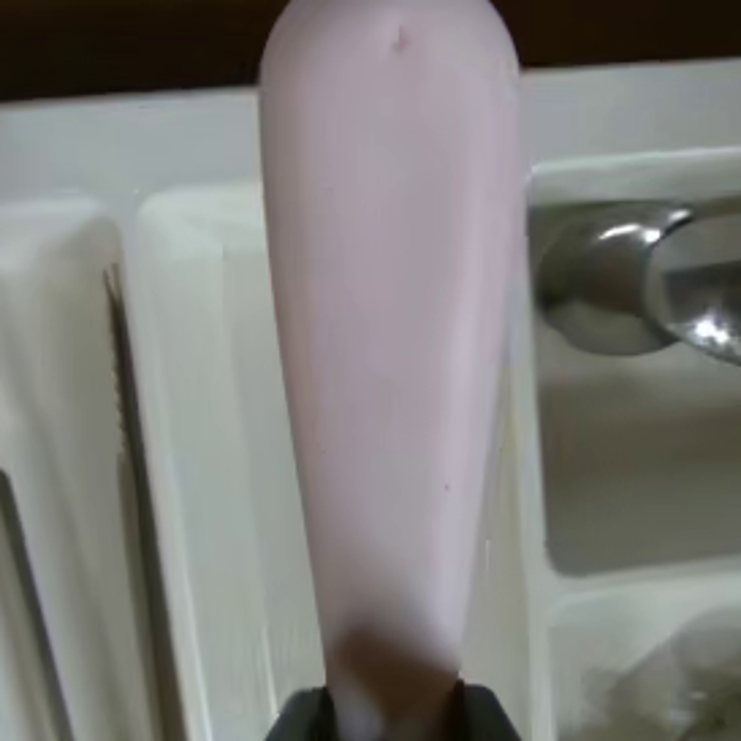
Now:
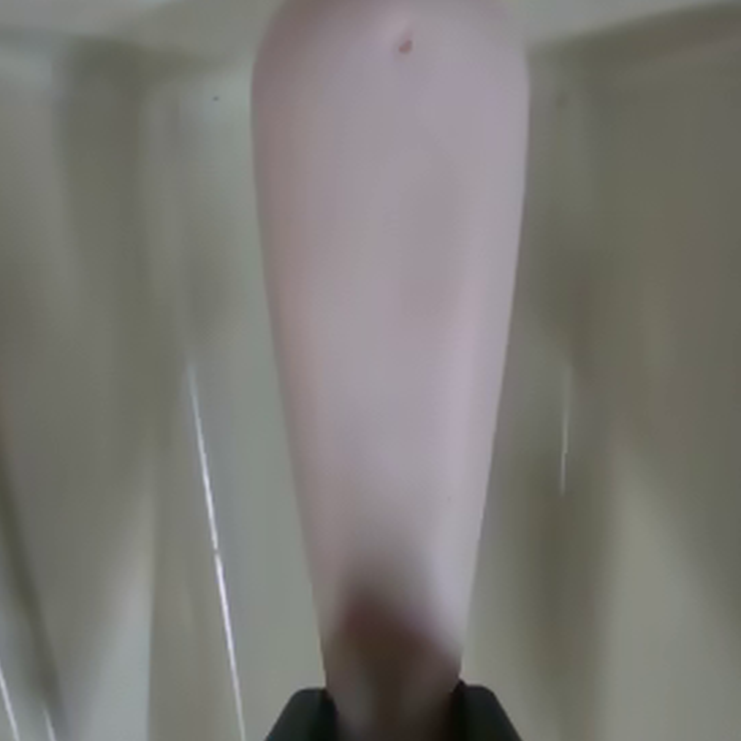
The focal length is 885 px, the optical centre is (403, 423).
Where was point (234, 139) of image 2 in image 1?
[253, 264]
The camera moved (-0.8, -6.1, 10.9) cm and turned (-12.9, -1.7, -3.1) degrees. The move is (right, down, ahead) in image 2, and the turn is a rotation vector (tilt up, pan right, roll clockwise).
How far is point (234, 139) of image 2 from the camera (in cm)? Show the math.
In image 1: (253, 264)
Lens distortion: small
With the camera's turn undone = (253, 264) rotated by (12.9, 1.7, 3.1) degrees = (285, 39)
Shift in y = 39 − 139 = -100 px
Pixels from centre = 39 − 423 = -384 px
Depth = (focal length × move down − pixels from centre × move ahead) ÷ shift = (885 × (-6.1) − (-384) × 10.9) ÷ (-100) = (-5398.5 − (-4185.6)) ÷ (-100) = -1212.9 ÷ (-100) = 12.1 cm
